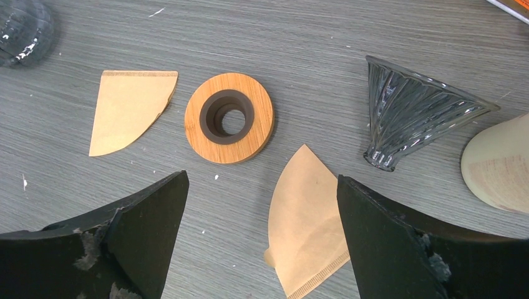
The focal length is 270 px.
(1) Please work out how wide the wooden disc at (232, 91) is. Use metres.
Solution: approximately 0.100 m
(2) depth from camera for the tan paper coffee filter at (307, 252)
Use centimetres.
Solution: approximately 26.8 cm
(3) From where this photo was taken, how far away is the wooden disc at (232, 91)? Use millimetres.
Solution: approximately 290 mm
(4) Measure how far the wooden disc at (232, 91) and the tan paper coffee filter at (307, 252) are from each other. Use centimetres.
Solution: approximately 18.4 cm
